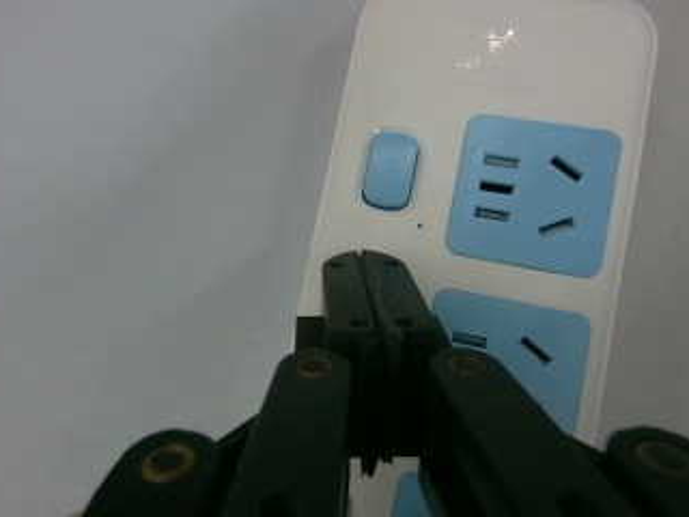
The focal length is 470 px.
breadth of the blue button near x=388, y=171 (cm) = 1.2
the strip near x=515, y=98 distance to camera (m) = 0.114
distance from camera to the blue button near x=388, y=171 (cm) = 11.7
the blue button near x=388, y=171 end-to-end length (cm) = 1.9
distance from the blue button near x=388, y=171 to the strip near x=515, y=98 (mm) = 35
